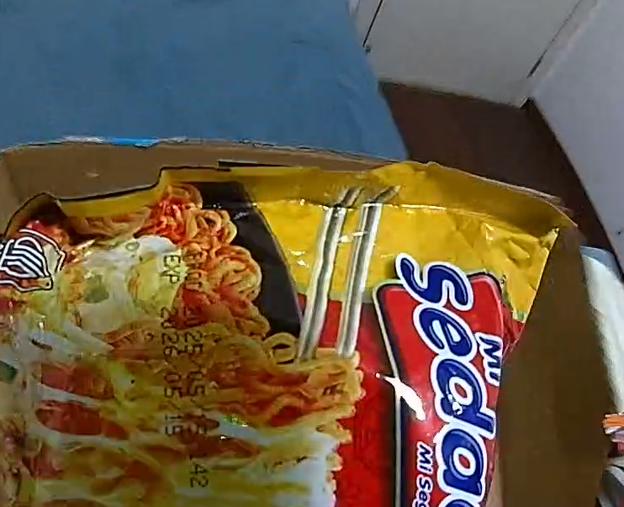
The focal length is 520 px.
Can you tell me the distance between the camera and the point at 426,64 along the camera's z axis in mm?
1679

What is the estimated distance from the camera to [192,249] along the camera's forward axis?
0.10 meters

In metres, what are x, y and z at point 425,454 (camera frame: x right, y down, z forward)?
(0.022, 0.036, 0.090)

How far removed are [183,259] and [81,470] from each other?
4.4cm

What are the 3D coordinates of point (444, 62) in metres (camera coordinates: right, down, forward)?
(0.465, -0.672, 1.680)

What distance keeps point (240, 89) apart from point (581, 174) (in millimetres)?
1434

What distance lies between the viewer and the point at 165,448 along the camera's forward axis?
83 millimetres

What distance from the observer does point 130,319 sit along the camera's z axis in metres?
0.09

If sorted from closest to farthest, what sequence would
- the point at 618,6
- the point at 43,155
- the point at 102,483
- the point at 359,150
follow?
the point at 102,483 < the point at 43,155 < the point at 359,150 < the point at 618,6

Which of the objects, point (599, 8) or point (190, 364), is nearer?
point (190, 364)

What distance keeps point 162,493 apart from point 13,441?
0.03 meters

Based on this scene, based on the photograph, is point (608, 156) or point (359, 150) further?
point (608, 156)

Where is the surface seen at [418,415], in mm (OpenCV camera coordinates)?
(20, 29, 92)

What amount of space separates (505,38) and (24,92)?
1.49 m

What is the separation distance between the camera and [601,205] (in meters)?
1.67

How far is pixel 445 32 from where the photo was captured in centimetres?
156.3

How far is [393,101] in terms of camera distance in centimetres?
161.9

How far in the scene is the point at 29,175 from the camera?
0.733 ft

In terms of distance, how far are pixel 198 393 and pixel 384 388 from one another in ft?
0.11

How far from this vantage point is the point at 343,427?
0.09 meters

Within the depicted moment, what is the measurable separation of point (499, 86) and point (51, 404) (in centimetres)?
199.5

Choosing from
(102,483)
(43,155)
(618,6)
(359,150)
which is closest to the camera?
(102,483)
